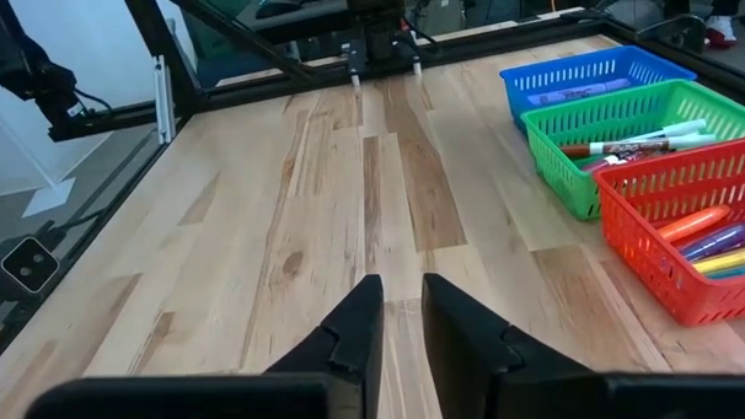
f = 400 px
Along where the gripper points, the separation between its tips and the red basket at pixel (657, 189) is nineteen centimetres.
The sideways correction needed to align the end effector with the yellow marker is twenty-two centimetres to the right.
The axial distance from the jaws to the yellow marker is fourteen centimetres.
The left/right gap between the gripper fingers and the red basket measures twenty centimetres to the right.
